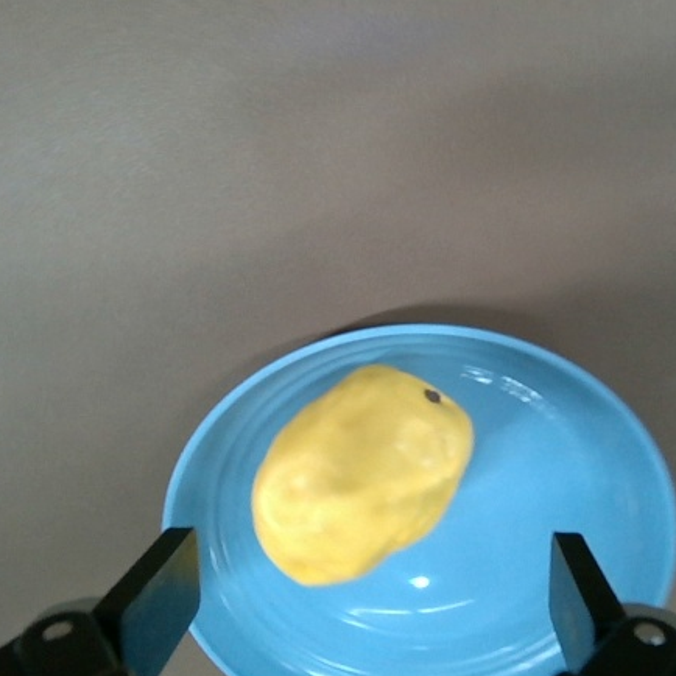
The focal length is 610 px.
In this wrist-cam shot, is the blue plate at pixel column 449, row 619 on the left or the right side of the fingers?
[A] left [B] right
B
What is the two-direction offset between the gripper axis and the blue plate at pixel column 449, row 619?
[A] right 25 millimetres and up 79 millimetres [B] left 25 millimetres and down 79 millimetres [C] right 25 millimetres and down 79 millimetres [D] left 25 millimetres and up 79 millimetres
C
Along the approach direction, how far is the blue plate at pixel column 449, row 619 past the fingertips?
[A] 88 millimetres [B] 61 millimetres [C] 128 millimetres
A
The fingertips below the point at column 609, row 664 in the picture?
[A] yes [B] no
B
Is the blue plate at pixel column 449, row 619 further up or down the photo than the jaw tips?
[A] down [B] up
A
